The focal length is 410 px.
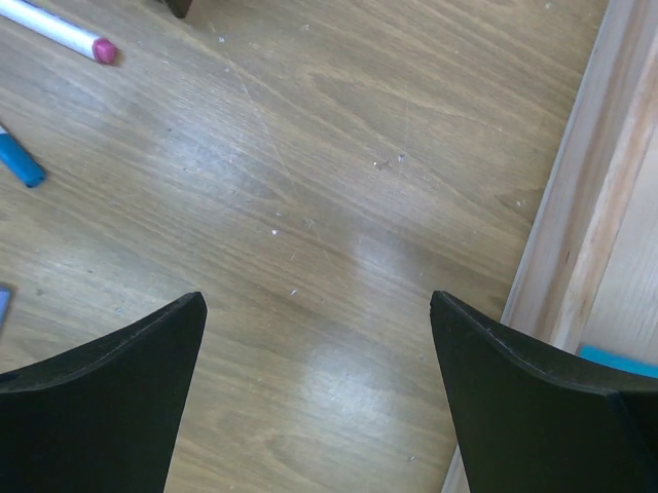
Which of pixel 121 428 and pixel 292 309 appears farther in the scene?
pixel 292 309

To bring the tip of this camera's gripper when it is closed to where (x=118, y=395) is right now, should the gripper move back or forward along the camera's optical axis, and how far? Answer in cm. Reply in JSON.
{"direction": "back", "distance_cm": 5.8}

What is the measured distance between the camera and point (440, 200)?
24.7 centimetres

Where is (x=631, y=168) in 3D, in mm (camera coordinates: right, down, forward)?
(151, -40, 200)

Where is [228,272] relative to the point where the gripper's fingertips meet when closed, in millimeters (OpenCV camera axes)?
(-55, -5, 92)

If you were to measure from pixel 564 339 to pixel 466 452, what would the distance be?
4.93 inches

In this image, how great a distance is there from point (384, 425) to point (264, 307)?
10.8 centimetres

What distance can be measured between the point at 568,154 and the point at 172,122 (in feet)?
0.766

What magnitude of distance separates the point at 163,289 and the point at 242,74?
0.134 metres

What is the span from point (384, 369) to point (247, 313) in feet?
0.301

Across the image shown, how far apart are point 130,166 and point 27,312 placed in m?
0.105

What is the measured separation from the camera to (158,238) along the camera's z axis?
236 mm

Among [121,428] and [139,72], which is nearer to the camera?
[121,428]

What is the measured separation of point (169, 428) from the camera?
118 millimetres

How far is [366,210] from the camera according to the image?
0.244 meters

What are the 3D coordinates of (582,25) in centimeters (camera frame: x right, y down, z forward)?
(15.4, -13.8, 24.5)

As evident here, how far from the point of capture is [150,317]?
0.118 m

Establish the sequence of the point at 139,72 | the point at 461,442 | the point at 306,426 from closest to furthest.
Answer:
1. the point at 461,442
2. the point at 139,72
3. the point at 306,426

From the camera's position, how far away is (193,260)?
238mm

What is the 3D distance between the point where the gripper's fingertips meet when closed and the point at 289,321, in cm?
10.2

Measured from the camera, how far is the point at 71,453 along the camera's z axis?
7.5cm

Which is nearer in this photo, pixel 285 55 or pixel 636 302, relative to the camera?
pixel 285 55

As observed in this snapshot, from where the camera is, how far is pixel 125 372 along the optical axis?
9.4 cm

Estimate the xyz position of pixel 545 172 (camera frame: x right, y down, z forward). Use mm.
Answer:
(134, -48, 251)

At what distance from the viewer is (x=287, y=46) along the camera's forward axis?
9.16 inches

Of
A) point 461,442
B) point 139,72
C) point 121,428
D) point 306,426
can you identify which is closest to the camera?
point 121,428

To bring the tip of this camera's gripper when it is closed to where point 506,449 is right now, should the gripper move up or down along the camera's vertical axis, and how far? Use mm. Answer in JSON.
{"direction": "down", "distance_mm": 23}
